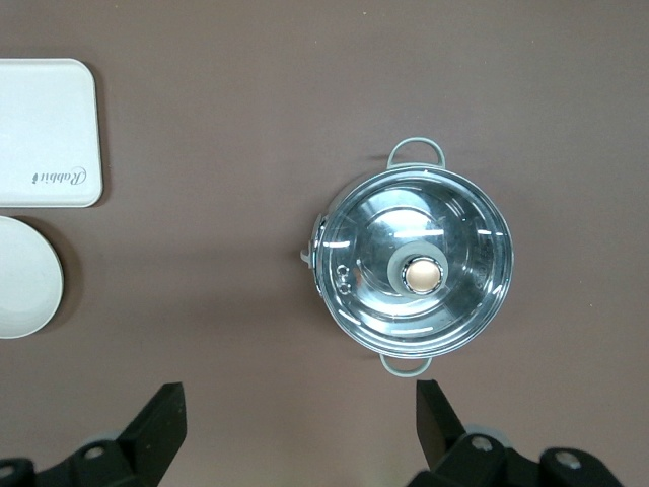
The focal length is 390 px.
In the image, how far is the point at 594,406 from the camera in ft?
2.086

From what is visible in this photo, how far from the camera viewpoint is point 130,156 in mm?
604

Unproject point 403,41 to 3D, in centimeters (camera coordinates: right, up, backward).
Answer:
(11.1, 29.8, -56.9)

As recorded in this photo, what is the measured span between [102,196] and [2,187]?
160 mm

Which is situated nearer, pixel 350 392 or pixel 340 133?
pixel 340 133

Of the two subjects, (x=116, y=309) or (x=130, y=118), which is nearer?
(x=130, y=118)

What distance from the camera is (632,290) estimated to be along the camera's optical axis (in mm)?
609

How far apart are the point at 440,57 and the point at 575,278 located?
39.7 cm

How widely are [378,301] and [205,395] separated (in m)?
0.344

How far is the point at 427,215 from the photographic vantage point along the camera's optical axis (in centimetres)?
56.2

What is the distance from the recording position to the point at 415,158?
593 mm

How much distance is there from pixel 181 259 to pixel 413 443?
0.490 meters

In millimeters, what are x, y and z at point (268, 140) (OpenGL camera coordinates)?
(-89, 159, -595)

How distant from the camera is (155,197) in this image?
0.612m

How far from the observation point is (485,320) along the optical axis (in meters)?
0.497

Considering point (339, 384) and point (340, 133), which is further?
point (339, 384)

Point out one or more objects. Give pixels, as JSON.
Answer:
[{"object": "glass lid", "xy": [415, 267]}]

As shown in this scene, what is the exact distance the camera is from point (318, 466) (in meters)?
0.665
